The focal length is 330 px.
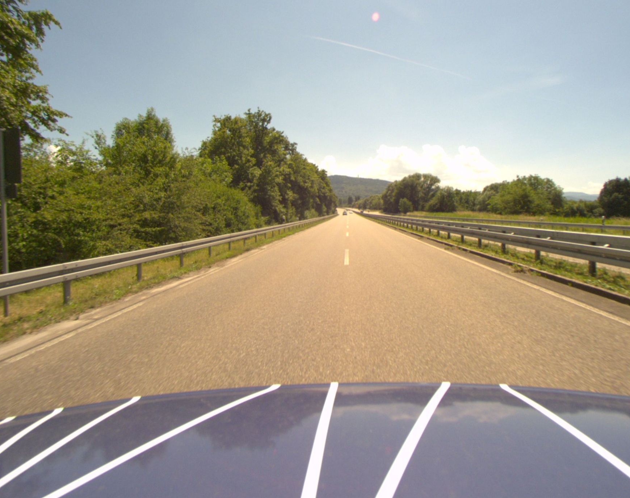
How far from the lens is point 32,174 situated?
7664 millimetres

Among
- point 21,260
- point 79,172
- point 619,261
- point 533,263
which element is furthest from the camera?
point 79,172

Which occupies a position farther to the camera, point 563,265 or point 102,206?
point 102,206

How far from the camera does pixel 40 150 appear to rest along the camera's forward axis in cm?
808

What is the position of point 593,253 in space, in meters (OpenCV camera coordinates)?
(5.44, 0.09, 6.12)

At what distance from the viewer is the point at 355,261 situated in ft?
36.1

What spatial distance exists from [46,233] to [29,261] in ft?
2.33

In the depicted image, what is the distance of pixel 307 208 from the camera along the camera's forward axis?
2267 inches

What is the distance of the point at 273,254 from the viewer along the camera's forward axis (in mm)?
13951

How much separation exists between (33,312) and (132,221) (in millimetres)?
5725

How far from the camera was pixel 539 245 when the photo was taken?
311 inches

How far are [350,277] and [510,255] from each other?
5.84m

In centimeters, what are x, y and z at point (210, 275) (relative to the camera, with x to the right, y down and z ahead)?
(-292, 70, 962)

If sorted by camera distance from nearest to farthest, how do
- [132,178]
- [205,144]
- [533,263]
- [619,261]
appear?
[619,261]
[533,263]
[132,178]
[205,144]

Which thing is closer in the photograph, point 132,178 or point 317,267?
point 317,267

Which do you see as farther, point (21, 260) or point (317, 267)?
point (317, 267)

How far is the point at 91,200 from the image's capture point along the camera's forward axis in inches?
371

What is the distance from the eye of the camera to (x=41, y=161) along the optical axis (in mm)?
8275

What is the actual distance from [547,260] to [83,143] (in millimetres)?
14199

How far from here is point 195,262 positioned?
472 inches

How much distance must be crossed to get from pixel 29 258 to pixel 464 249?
12462mm

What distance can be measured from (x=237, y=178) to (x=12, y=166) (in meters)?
26.4

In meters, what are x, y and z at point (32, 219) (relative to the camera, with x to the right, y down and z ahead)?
(-6.61, -0.73, 8.14)
